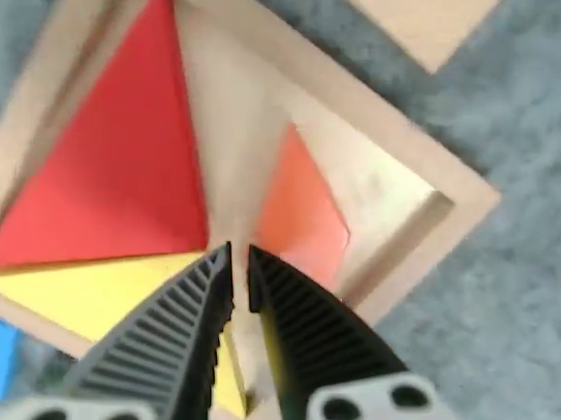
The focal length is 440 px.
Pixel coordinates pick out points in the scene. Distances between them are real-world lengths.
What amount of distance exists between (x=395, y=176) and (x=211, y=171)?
0.051 metres

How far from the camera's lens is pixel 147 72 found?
0.351ft

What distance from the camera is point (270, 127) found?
0.116 metres

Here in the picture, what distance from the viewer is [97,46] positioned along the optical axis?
4.26 inches

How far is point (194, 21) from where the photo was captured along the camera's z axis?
4.12 inches

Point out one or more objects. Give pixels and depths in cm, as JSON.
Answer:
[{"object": "square wooden tray", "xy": [408, 150], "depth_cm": 11.7}, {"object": "yellow triangle", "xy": [77, 298], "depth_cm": 13.5}, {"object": "red triangle", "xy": [116, 177], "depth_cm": 11.8}]

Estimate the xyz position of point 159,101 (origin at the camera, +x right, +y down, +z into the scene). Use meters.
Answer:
(-0.030, -0.027, 0.110)

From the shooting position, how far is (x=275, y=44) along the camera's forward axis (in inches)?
4.12

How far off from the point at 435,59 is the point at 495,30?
0.050ft

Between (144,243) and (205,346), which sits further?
(144,243)

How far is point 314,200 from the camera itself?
125 millimetres

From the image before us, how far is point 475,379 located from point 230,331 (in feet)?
0.290

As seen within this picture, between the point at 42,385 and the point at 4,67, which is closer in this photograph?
the point at 4,67

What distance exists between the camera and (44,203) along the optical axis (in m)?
0.122

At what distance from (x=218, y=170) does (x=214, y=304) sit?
3.8cm

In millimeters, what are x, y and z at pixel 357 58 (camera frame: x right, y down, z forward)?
(19, -38, 111)

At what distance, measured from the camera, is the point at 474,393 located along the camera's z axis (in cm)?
15.9

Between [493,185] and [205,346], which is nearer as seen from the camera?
[205,346]
